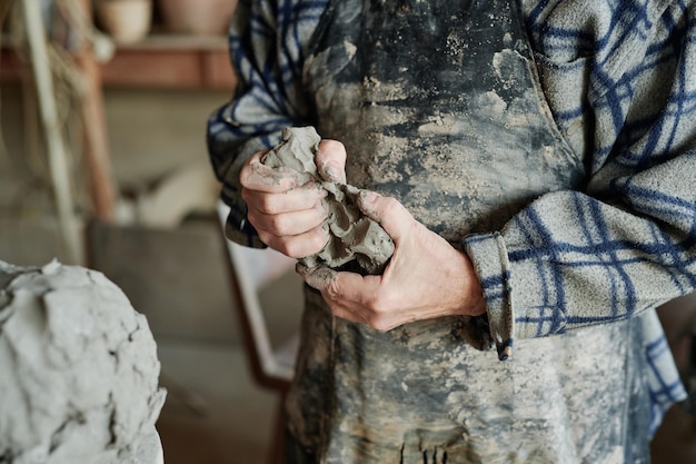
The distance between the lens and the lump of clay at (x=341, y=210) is 97.6 cm.
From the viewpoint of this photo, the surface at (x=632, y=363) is 110.9 cm away.
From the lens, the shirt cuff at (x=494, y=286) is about 95.7 cm away.
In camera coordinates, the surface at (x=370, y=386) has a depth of 108.3 cm.
